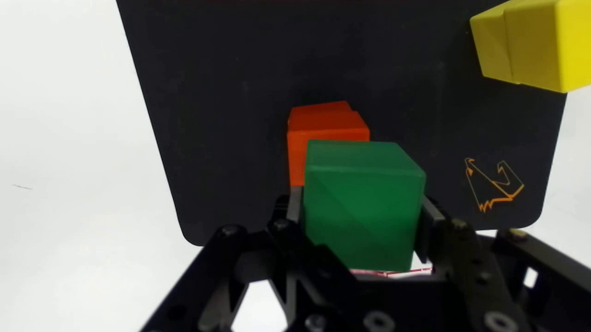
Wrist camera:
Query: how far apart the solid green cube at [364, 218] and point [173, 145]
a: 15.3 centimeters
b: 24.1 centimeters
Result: b
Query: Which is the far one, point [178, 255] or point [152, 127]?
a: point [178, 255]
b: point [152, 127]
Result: a
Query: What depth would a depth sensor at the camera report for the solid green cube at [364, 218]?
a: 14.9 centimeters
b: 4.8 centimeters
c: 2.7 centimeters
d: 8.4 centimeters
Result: a
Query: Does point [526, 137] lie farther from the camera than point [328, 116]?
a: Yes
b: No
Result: a
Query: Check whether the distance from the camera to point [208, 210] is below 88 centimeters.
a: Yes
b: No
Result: a
